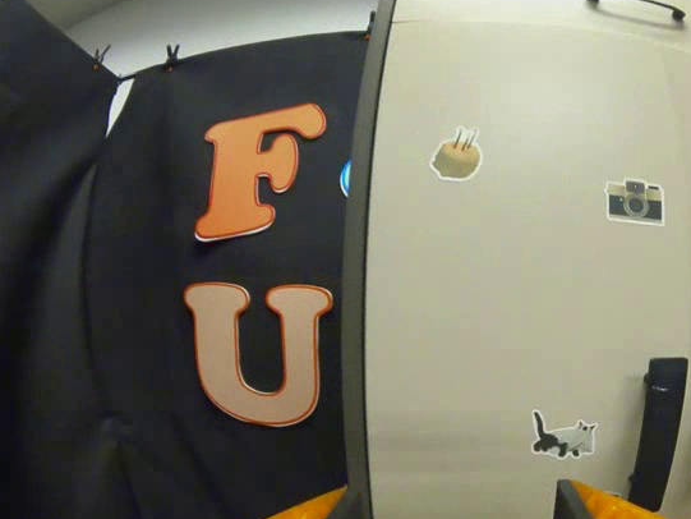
- what is distance of the beige shoe cabinet @ (537, 349) to the camera
- About 25.9cm from the camera.
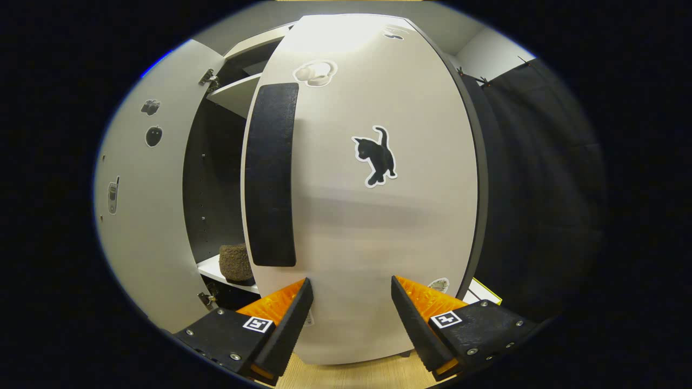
- what is distance of the long dark handle @ (270, 172) to the camera
- About 11.1cm from the camera.
